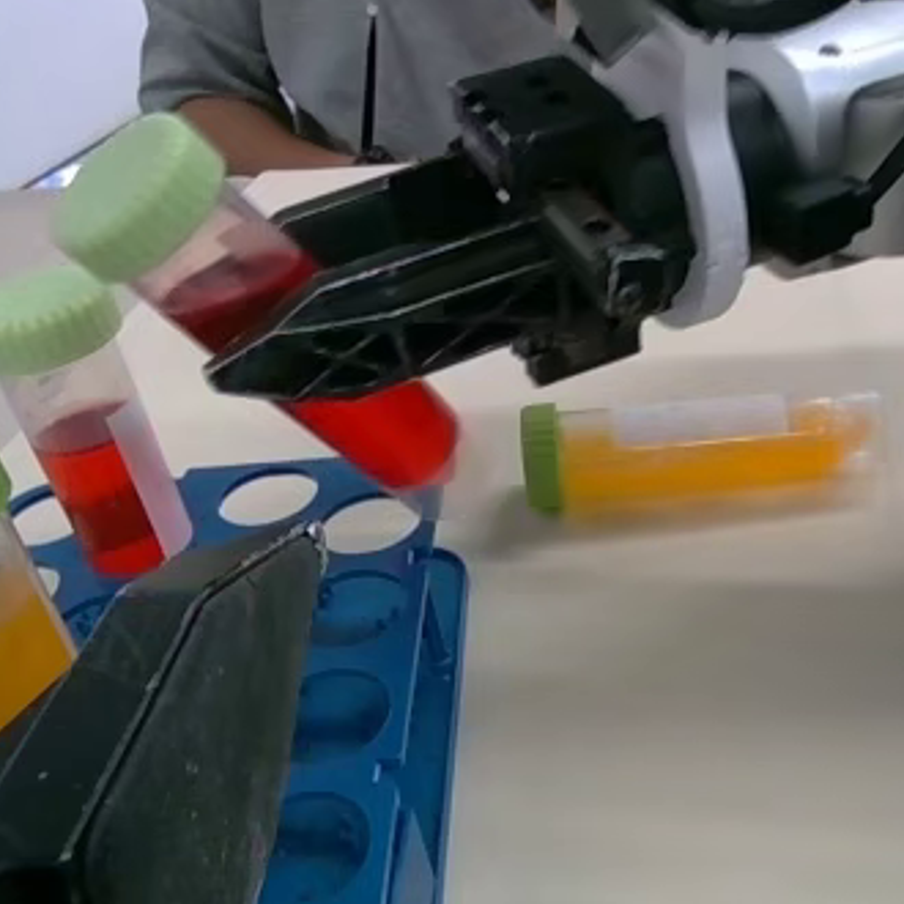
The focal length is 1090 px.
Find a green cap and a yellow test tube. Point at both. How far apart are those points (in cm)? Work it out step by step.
Green cap: at (42, 321), depth ≈ 24.9 cm
Yellow test tube: at (697, 453), depth ≈ 35.3 cm
Gap in the image plane ≈ 16.3 cm
Depth gap = 35.3 - 24.9 = 10.4 cm
Straight-line distance = √(gap in the image plane² + depth gap²) = √(16.3² + 10.4²) = 19.3 cm
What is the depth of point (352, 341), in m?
0.236
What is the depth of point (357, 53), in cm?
86.8
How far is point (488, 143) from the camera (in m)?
0.250
